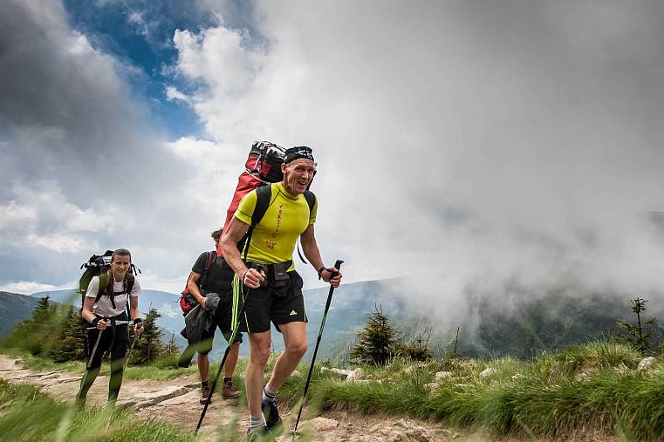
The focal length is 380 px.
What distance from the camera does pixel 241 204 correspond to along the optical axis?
16.9ft

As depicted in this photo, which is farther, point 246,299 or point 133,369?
point 133,369

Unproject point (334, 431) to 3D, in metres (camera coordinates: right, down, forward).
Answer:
(0.04, 3.14, 5.73)

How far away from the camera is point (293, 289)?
18.2 ft

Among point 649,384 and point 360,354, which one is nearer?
point 649,384

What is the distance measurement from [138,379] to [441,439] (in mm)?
10681

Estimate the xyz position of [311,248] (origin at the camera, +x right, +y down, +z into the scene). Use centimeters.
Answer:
(-34, 45, 626)

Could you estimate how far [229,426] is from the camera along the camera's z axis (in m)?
1.41

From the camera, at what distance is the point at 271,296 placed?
538 cm

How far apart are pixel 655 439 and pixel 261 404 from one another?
175 inches

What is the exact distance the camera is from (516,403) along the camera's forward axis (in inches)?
193

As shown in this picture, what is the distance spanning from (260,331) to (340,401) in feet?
8.41

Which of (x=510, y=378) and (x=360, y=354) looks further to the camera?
(x=360, y=354)

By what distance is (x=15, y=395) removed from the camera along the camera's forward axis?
90.6 inches

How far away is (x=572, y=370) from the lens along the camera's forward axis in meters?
6.15

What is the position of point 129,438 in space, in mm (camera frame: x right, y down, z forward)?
(-1473, 1583, 2820)

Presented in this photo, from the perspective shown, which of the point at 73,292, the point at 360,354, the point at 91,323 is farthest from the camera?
the point at 360,354

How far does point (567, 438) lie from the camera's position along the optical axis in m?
4.49

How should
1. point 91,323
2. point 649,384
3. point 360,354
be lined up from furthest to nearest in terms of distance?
point 360,354 > point 91,323 > point 649,384

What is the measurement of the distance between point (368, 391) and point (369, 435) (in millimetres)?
1172

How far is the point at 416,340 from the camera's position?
58.7 feet

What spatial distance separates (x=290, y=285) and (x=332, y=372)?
4.31m

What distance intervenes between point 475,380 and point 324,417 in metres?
2.61
